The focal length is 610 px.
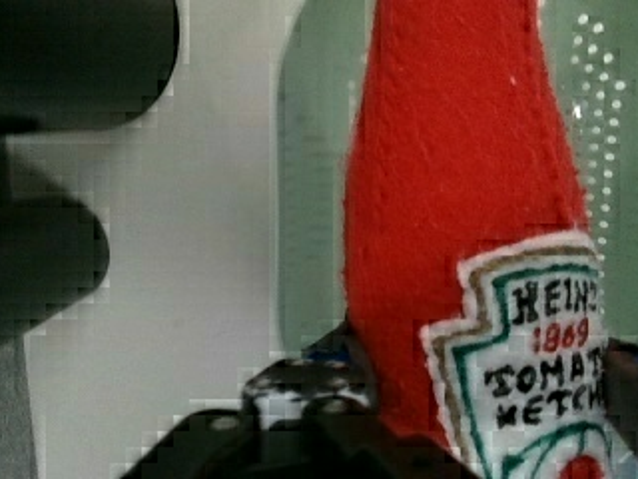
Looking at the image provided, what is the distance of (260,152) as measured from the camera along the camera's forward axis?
1.053 feet

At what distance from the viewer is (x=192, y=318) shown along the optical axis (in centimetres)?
31.9

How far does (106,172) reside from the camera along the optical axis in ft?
1.048

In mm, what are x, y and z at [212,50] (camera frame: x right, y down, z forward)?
(-55, -97, 321)

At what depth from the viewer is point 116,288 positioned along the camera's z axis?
31.9cm

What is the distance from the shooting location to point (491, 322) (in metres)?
0.151

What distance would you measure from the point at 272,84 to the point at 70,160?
109 mm

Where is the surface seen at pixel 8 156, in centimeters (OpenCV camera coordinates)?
(-15.3, -4.1, 31.4)

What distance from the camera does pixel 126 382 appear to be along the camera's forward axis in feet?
1.043

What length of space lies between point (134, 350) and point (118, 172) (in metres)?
0.091

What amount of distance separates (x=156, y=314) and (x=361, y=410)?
0.753ft

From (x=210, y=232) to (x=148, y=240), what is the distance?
31 mm

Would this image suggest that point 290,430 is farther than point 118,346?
No

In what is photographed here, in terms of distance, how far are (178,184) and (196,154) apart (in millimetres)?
18

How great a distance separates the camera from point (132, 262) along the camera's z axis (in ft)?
1.048

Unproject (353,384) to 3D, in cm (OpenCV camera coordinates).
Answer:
(0.7, 2.8, 11.9)

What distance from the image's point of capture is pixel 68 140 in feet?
1.046

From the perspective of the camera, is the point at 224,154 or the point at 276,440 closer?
the point at 276,440

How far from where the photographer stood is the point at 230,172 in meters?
0.321

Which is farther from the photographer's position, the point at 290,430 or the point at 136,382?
the point at 136,382

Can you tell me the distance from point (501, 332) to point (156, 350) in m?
0.214
